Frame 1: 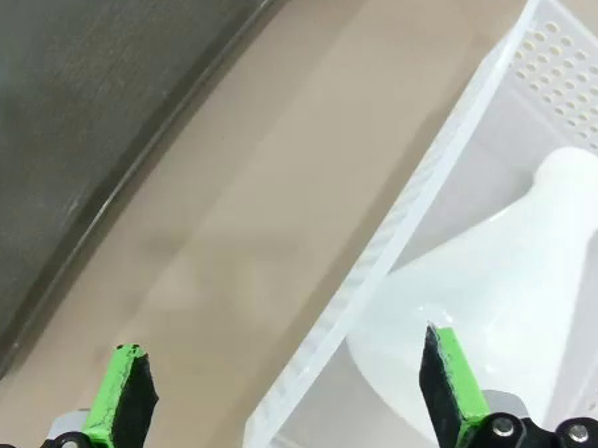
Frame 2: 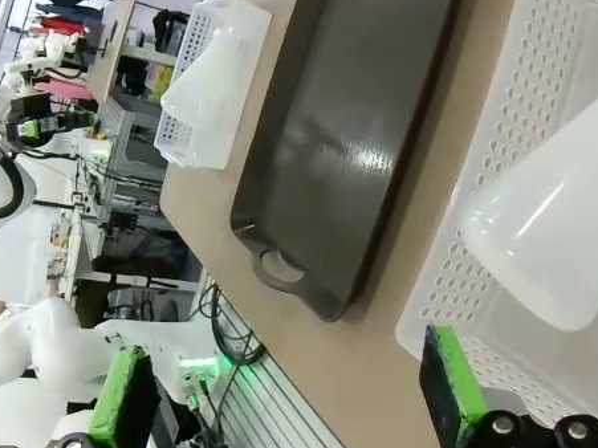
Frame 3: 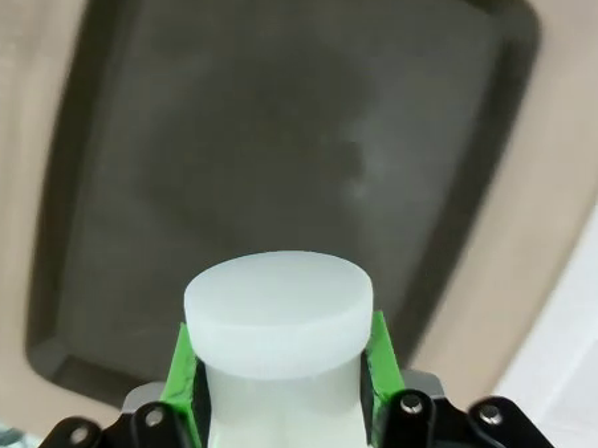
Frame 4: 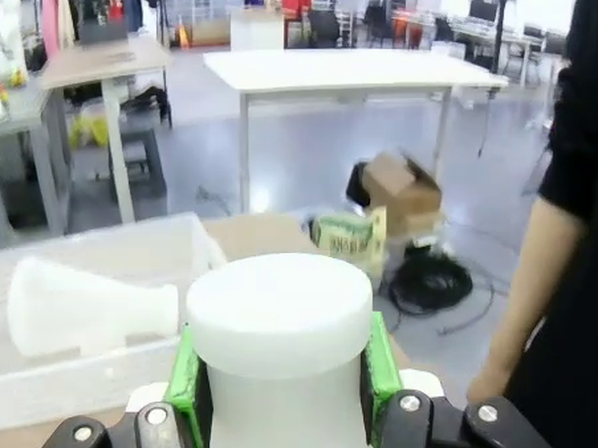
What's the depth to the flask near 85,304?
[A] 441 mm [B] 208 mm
A
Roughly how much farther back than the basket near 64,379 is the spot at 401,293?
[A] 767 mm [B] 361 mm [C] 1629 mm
C
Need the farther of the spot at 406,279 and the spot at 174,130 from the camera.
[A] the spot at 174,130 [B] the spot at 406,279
A
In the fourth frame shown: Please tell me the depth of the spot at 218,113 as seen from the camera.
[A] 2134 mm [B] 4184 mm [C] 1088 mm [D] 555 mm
B
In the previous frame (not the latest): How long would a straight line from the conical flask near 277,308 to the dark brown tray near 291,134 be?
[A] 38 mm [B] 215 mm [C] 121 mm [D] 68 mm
B
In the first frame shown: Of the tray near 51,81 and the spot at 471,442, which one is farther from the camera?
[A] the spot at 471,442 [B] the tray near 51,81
B
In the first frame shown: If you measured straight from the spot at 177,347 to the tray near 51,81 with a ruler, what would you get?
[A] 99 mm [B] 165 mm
B
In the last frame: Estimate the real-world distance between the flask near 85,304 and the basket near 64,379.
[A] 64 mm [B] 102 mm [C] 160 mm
B
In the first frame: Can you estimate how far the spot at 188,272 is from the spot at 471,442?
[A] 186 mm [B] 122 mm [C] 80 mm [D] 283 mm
A
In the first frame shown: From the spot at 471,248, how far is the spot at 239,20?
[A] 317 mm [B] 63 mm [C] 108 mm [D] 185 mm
D
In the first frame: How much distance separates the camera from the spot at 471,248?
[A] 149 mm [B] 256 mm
B
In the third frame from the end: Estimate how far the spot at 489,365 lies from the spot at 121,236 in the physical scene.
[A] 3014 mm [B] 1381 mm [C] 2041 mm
A
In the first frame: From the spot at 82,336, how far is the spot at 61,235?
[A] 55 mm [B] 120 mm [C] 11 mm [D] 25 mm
A
